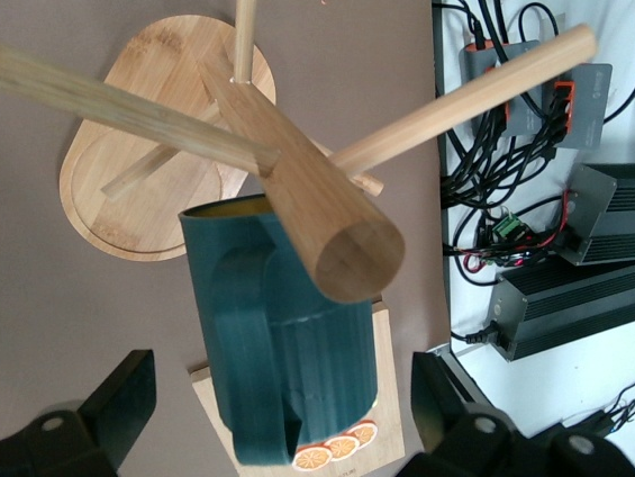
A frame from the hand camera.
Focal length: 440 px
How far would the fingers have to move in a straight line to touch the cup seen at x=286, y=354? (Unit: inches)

0.6 inches in a straight line.

